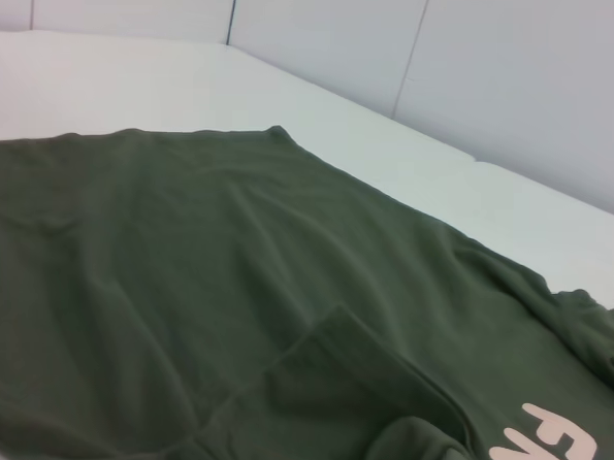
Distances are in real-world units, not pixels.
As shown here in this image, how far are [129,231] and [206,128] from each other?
307mm

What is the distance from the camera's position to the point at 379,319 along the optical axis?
43.5cm

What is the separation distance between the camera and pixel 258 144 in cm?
72.5

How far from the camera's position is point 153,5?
108.3 centimetres

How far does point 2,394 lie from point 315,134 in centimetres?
61.0

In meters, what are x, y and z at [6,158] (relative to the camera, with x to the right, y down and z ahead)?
(-0.251, -0.060, 0.531)

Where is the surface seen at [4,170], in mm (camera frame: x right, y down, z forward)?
(-244, -48, 512)

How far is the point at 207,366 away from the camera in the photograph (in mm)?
355

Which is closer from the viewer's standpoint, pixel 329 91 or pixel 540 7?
pixel 540 7

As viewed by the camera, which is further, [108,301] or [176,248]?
[176,248]

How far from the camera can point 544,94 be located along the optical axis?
905 millimetres

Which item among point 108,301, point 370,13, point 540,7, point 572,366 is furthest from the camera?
point 370,13

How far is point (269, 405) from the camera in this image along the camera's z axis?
33.2 centimetres

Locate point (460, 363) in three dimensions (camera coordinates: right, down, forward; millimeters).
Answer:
(102, 89, 421)

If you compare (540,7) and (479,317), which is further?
(540,7)

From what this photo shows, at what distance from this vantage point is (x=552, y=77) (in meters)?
0.894

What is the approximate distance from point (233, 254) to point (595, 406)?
10.62 inches

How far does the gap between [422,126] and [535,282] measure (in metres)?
0.549

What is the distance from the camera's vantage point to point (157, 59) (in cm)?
99.2

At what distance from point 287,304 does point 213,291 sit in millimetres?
52

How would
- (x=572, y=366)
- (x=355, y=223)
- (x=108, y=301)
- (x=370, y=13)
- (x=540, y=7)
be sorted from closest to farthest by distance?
(x=108, y=301)
(x=572, y=366)
(x=355, y=223)
(x=540, y=7)
(x=370, y=13)

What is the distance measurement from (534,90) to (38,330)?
781mm

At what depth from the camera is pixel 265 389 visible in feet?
1.118
